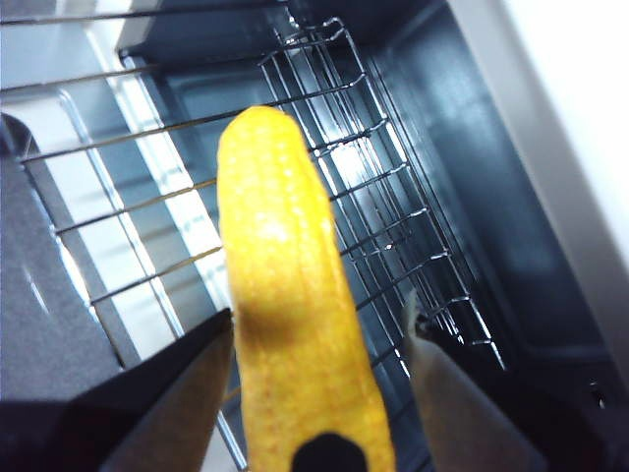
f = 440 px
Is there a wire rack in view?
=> Yes, there is.
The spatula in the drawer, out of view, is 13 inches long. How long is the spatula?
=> 13 inches
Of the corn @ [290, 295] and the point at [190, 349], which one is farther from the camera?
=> It's the corn @ [290, 295].
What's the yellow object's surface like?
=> Bumpy, with kernel-like bumps
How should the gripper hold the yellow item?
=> Grip it gently from both sides and keep it clear of the wires as you lift.
